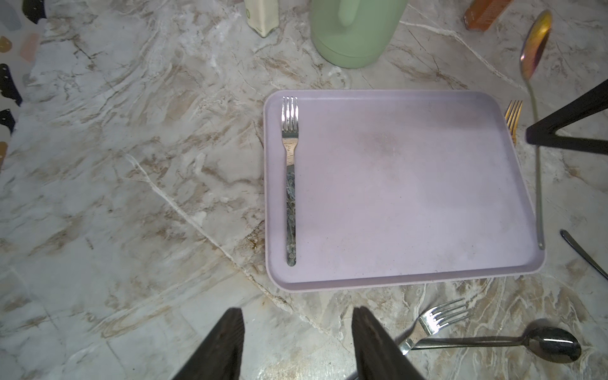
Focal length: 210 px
How far is the tray at (410, 197) from me, looking through this camera? Use a full sentence. Answer: The tray at (410, 197) has a depth from the camera of 303 mm.
How far off is the spot at (107, 106) from whoever took this picture? Use a full sentence. Answer: The camera's distance to the spot at (107, 106) comes out to 302 mm.
distance camera the spot at (326, 177)
Use a full sentence. Answer: The range from the camera to the spot at (326, 177) is 300 mm.
Is the spot at (121, 59) or is the spot at (160, 269) the farther one from the camera? Use a full sentence. Answer: Out of the spot at (121, 59) and the spot at (160, 269), the one further from the camera is the spot at (121, 59).
Camera-to-spot at (256, 191) range? Use a full sentence. Answer: The estimated depth of the spot at (256, 191) from the camera is 290 mm.
I want to know how far the spot at (521, 108) is from the camera. Use a full sentence. Answer: The camera sees the spot at (521, 108) at a depth of 363 mm.
how far away is the spot at (81, 196) from the camera in this shot
Use a full sentence. Answer: From where the picture was taken, the spot at (81, 196) is about 270 mm away.
